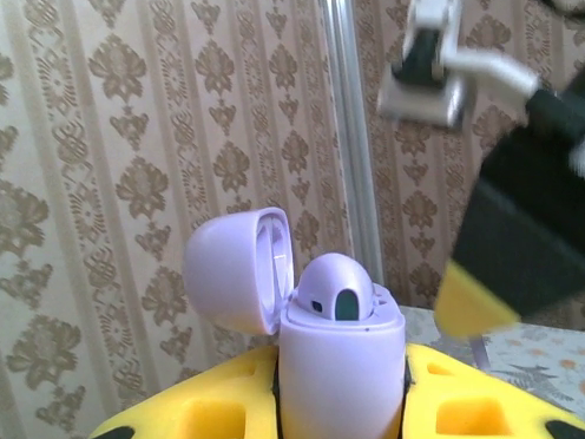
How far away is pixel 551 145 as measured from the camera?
6.27 inches

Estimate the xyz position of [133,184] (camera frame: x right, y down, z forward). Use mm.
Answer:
(-182, -41, 545)

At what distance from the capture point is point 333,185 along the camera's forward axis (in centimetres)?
84.2

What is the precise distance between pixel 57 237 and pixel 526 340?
0.60 m

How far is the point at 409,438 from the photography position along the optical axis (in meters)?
0.06

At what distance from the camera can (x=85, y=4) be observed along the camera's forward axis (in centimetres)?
49.4

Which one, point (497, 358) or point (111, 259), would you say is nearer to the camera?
point (111, 259)

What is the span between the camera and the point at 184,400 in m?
0.07

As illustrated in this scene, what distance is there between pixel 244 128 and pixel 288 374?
2.051 ft

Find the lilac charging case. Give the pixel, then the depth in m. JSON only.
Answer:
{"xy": [341, 377], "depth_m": 0.066}

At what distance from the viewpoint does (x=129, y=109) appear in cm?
53.6

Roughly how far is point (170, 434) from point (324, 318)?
0.03m

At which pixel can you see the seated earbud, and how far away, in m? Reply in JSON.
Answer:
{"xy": [336, 292], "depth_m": 0.068}

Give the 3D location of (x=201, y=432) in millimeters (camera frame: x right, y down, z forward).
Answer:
(-13, 32, 70)

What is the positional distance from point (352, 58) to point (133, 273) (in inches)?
20.81

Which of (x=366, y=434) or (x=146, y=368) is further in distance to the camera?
(x=146, y=368)

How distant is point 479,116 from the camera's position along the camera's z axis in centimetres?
70.6

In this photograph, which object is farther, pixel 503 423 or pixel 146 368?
pixel 146 368

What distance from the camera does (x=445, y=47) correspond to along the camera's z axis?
0.19m
